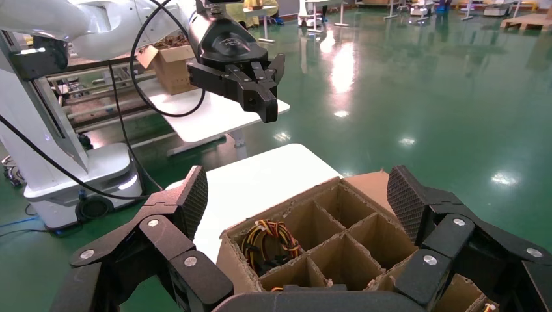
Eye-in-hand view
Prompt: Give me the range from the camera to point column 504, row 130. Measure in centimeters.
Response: About 253.1 centimeters.

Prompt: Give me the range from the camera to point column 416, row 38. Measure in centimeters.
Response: About 545.0 centimeters.

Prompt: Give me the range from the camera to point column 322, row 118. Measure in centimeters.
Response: About 293.0 centimeters.

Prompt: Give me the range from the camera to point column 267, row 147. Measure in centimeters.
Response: About 253.9 centimeters.

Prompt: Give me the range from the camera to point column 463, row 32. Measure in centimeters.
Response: About 569.9 centimeters.

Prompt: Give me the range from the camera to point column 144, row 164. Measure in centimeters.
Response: About 241.0 centimeters.

